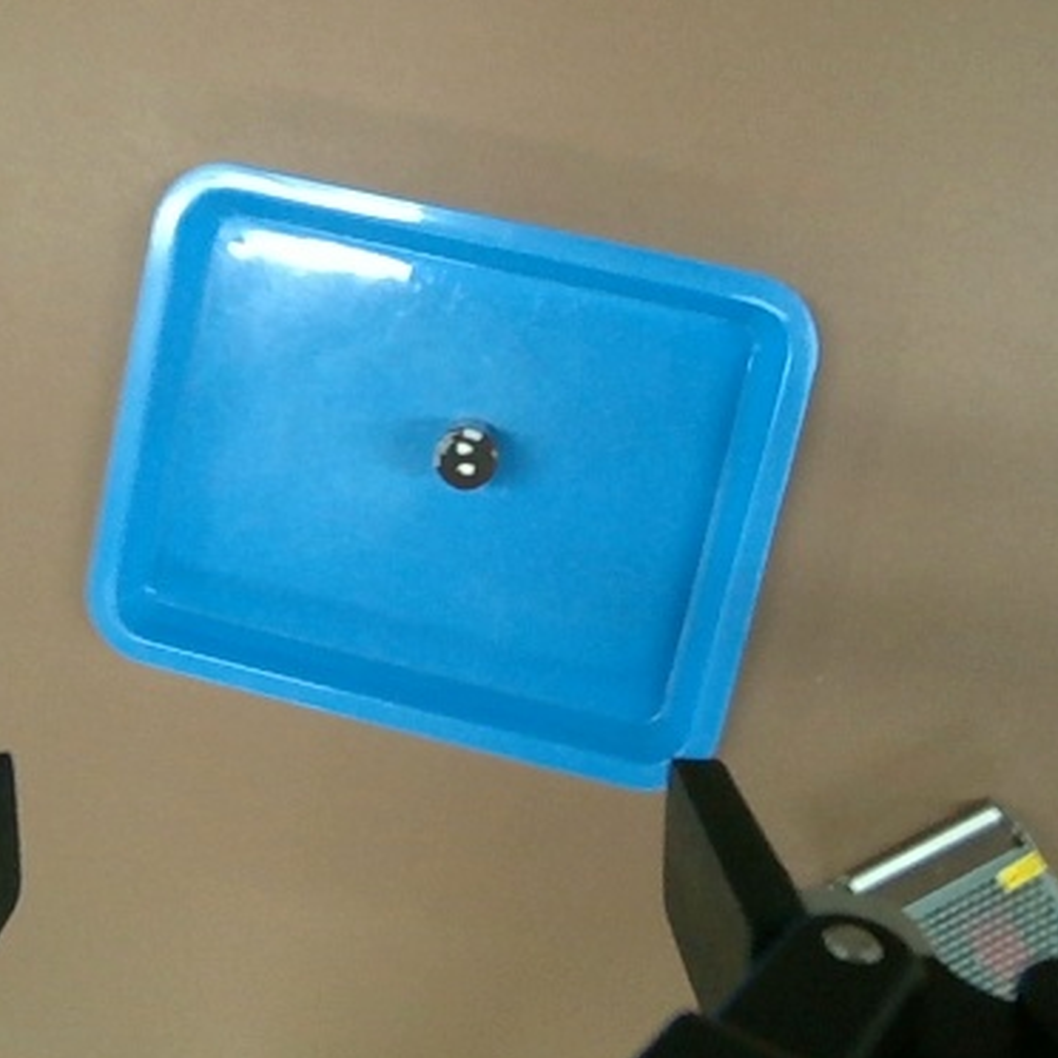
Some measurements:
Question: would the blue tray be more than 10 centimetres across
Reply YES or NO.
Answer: YES

